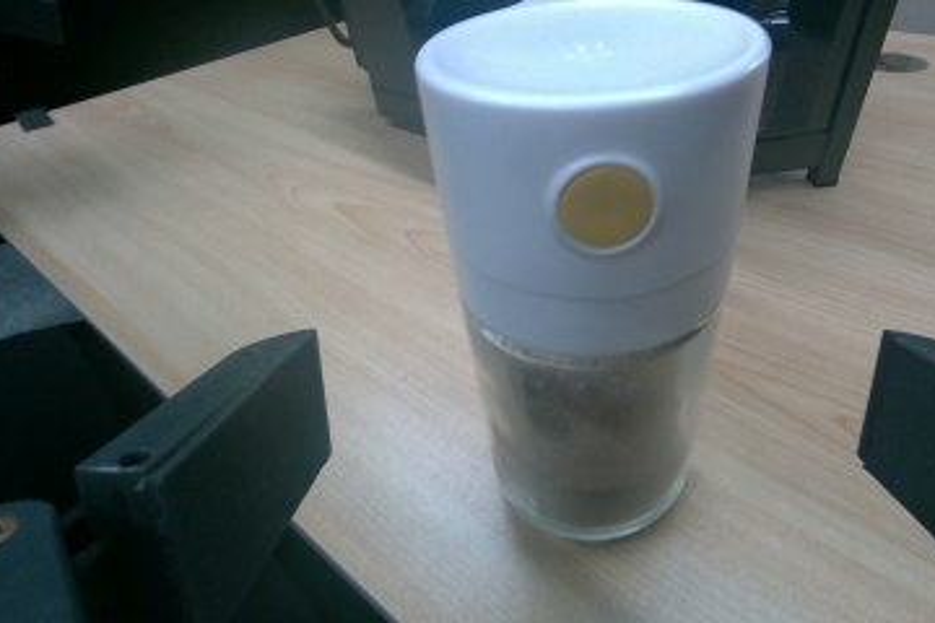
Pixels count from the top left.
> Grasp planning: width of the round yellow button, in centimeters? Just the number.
1.4
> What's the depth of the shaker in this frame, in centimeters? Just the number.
9.0
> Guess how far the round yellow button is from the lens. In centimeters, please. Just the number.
8.3
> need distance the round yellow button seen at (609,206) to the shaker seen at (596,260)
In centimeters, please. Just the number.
1.0
